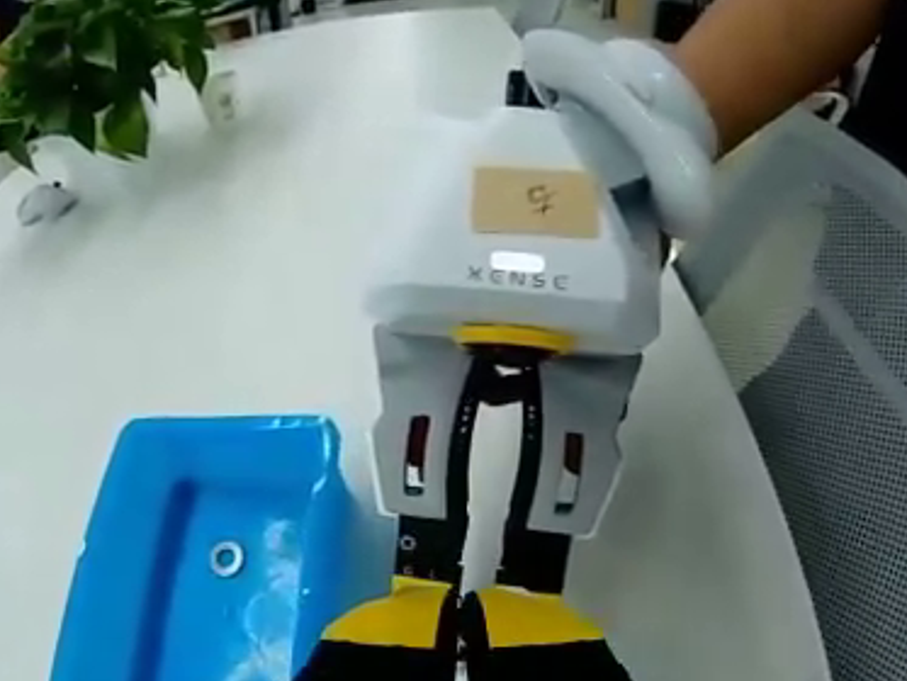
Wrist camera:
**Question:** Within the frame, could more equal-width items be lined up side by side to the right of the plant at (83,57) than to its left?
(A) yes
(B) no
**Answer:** (A) yes

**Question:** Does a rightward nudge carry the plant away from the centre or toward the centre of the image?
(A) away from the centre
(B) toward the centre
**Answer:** (B) toward the centre

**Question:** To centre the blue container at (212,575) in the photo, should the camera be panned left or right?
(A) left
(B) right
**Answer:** (A) left

